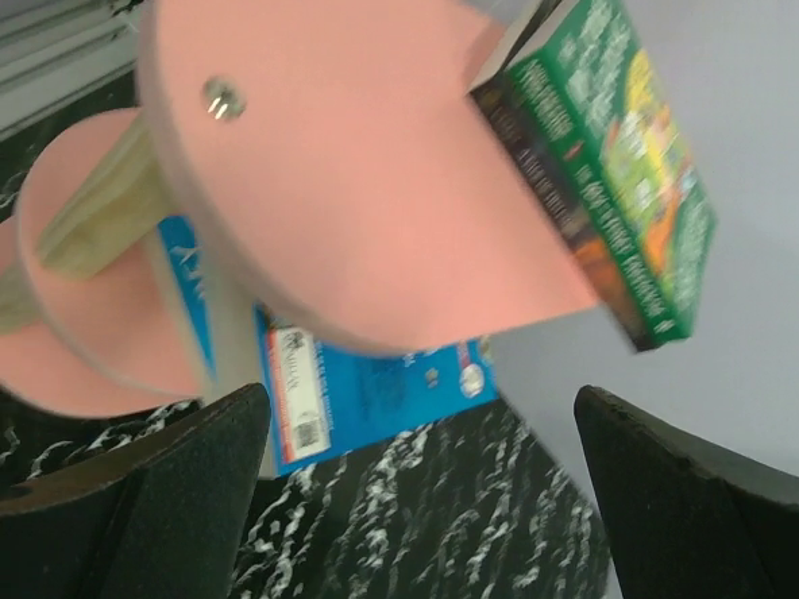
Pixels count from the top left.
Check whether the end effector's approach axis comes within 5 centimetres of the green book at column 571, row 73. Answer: No
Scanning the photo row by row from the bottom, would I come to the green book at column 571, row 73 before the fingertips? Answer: No.
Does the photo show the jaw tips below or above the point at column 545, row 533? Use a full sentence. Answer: In the photo, the jaw tips are above the point at column 545, row 533.
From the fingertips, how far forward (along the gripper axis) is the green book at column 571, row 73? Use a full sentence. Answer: Measured along the approach axis, the fingertips are short of the green book at column 571, row 73 by 189 millimetres.
